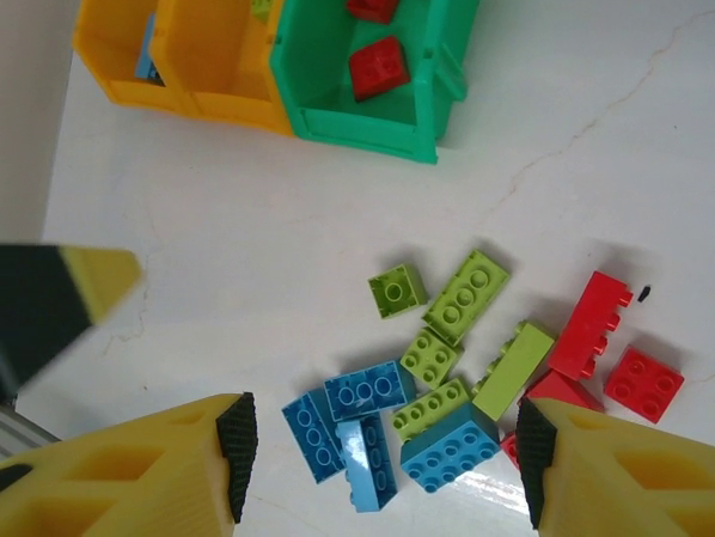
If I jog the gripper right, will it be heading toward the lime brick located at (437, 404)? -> yes
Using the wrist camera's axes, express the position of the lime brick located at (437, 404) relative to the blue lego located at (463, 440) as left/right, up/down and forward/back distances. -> left 0.5 inches; up 0.5 inches; forward 1.3 inches
